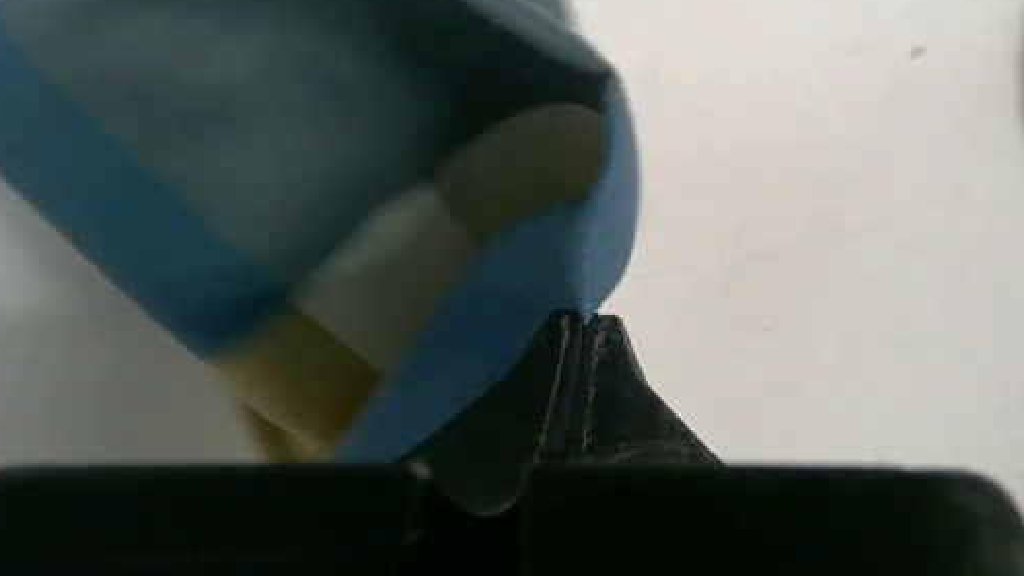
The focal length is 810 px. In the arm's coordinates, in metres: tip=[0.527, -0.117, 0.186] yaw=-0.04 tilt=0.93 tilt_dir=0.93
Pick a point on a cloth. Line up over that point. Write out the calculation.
Cloth: pixel (264, 48)
Going straight down, the gripper lands at: (337, 233)
Offset right in the image ≈ -0.017 m
Offset up in the image ≈ 0.059 m
Image right, in the arm's axes = (cos(yaw), sin(yaw)) = (cos(-0.04), sin(-0.04)) = (0.999, -0.040)
Image up, in the arm's axes = (-sin(yaw), cos(yaw)) = (0.040, 0.999)
Move = offset right · image right + offset up · image up = -0.017 · (0.999, -0.040) + 0.059 · (0.040, 0.999) = (-0.015, 0.060) m
Target = tip + move = (0.527, -0.117) + (-0.015, 0.060) = (0.512, -0.057) m
Distance to move = √((-0.015)² + 0.060²) = 0.062 m
Lined up before the move (within 0.02 m)? 0.062 ≥ 0.02, so no
